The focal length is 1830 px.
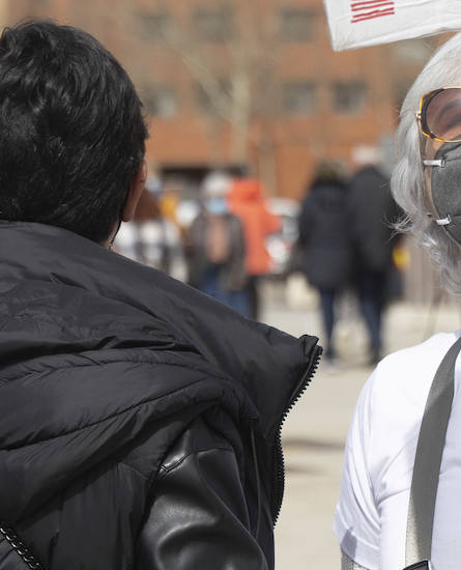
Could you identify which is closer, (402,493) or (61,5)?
(402,493)

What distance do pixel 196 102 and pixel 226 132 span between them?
3.27 m

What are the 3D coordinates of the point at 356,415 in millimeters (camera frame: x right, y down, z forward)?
(186, 191, 2695)

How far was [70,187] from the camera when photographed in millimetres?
2323

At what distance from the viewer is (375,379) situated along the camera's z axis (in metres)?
2.66

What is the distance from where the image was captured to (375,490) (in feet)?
8.42

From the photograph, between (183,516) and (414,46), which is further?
(414,46)

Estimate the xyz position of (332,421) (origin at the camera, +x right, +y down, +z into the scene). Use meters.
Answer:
(0.76, 1.02, 13.72)

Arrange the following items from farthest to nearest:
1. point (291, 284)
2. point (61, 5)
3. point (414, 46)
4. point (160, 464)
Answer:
point (61, 5)
point (414, 46)
point (291, 284)
point (160, 464)

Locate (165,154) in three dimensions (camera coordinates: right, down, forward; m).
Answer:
(-2.53, -5.05, 71.12)

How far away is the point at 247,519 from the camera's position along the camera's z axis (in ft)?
7.30

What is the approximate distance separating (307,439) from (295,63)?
54570 mm

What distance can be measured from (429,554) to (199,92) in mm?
63201

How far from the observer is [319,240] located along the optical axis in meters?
17.6

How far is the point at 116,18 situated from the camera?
63.4 m

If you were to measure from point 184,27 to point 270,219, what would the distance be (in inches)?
1719

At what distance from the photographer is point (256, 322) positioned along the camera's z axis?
7.64 ft

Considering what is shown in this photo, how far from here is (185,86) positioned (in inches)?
2609

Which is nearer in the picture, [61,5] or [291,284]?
[291,284]

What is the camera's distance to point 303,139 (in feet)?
222

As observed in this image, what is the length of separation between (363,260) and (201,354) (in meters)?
15.0

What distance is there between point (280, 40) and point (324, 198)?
45.6m

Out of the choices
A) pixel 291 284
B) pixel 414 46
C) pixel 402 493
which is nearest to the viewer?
pixel 402 493
